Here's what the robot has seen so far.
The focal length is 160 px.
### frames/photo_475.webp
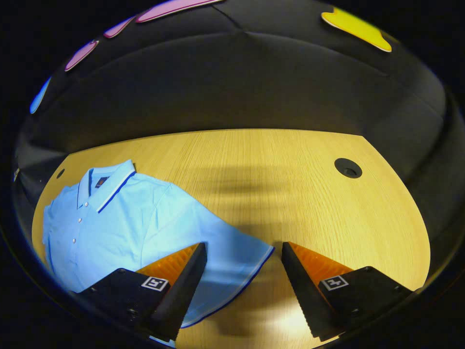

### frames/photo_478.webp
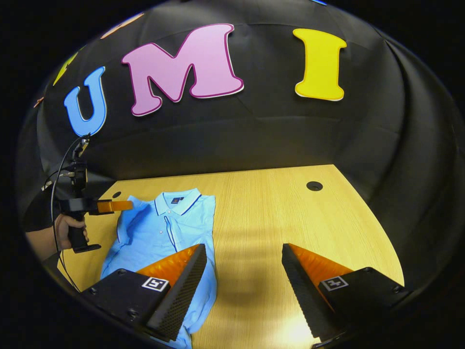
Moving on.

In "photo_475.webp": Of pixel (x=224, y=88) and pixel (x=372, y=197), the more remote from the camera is pixel (x=224, y=88).
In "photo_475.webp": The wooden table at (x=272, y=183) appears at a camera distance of 20.8 cm.
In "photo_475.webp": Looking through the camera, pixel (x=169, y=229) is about 16.4 cm away.
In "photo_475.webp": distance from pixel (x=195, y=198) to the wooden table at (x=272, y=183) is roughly 10.6 cm
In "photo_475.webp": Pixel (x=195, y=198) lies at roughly 19.8 cm from the camera.
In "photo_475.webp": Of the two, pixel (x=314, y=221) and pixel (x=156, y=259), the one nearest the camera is pixel (x=156, y=259).
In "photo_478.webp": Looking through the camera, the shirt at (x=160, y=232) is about 37.3 cm away.
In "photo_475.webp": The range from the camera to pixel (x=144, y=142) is 33.8 cm.
